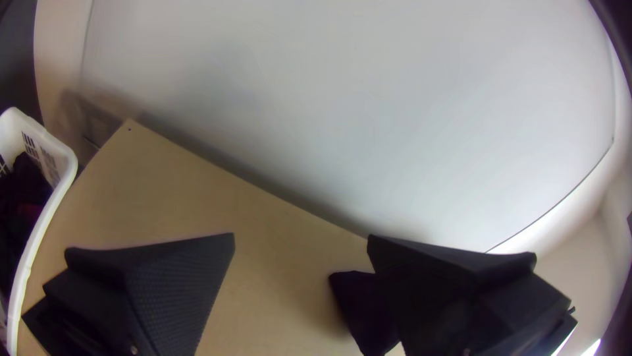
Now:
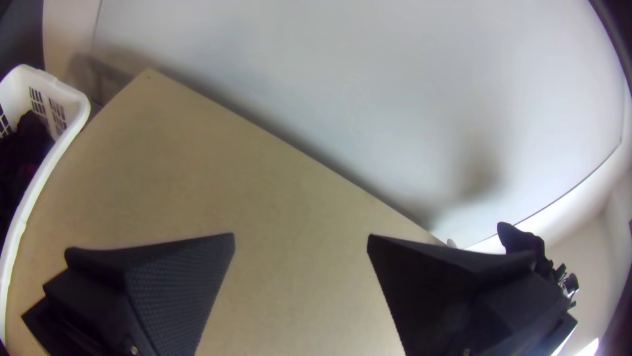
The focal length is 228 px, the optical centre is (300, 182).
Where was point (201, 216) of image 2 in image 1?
hidden
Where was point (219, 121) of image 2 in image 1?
[196, 173]
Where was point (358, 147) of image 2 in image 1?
[336, 185]
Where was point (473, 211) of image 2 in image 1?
[460, 234]
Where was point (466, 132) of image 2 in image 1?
[445, 161]
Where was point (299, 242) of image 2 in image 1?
[274, 285]
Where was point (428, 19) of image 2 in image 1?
[398, 53]
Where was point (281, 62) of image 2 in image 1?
[253, 109]
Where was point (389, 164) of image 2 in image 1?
[368, 198]
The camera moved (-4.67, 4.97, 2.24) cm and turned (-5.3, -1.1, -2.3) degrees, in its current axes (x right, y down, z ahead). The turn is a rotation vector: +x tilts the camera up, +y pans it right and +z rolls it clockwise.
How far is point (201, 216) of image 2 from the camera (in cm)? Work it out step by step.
Same point in image 1: hidden, so can't triangulate
Depth ≈ 30.6 cm
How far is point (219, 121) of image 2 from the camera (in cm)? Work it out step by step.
Same point in image 1: (196, 173)
Lens distortion: too large to triangulate
Depth ≈ 40.5 cm
